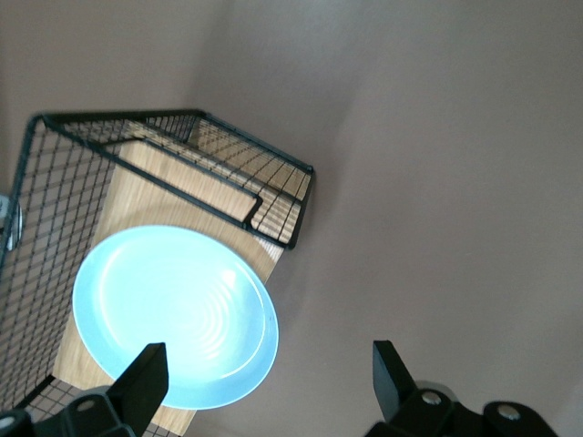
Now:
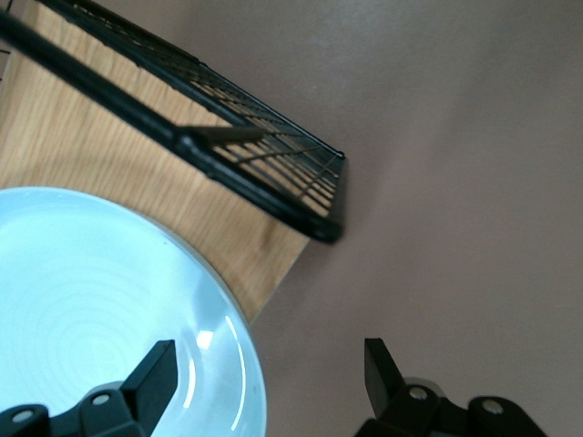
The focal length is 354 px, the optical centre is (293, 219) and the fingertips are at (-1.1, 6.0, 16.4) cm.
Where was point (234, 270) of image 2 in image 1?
[252, 257]
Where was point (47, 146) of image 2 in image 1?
[142, 201]
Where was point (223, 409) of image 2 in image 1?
[254, 332]
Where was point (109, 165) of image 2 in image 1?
[179, 207]
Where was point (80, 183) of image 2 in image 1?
[162, 218]
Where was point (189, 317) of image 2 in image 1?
[231, 284]
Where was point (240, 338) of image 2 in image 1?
[260, 291]
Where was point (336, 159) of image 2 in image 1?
[306, 175]
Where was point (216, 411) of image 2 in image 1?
[250, 334]
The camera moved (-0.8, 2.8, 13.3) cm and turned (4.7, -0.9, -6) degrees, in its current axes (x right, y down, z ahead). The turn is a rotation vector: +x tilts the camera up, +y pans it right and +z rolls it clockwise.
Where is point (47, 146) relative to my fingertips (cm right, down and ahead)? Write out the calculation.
In image 1: (142, 201)
Lens distortion: small
Corrected for the turn = (142, 201) rotated by (-4.7, 0.9, 6) degrees = (150, 215)
Parallax in x = 150 − 47 = 103 px
Pixels from centre = 150 − 293 = -143 px
Depth = (focal length × move right − pixels from centre × move ahead) / parallax = (354 × (-0.8) − (-143) × 13.3) / 103 = (-283.2 − (-1901.9)) / 103 = 1618.7 / 103 = 15.7 cm
Right of the camera ≈ -11.1 cm
Down from the camera ≈ -3.3 cm
From the fingertips = (right, down, depth) − fingertips = (-11.1, -3.3, 15.7) − (-1.1, 6.0, 16.4) = (-10.0, -9.3, -0.7) cm
Is that point where the fingertips would close? no
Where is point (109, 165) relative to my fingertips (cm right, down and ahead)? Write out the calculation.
In image 1: (179, 207)
Lens distortion: small
Corrected for the turn = (179, 207) rotated by (-4.7, 0.9, 6) degrees = (186, 224)
Parallax in x = 186 − 109 = 77 px
Pixels from centre = 186 − 293 = -107 px
Depth = (focal length × move right − pixels from centre × move ahead) / parallax = (354 × (-0.8) − (-107) × 13.3) / 77 = (-283.2 − (-1423.1)) / 77 = 1139.9 / 77 = 14.8 cm
Right of the camera = (x − centre x) × depth / focal length = (109 − 293) × 14.8 / 354 = -7.7 cm
Down from the camera = (y − centre y) × depth / focal length = (165 − 219) × 14.8 / 354 = -2.3 cm
From the fingertips = (right, down, depth) − fingertips = (-7.7, -2.3, 14.8) − (-1.1, 6.0, 16.4) = (-6.6, -8.3, -1.6) cm
Is that point where the fingertips would close? no
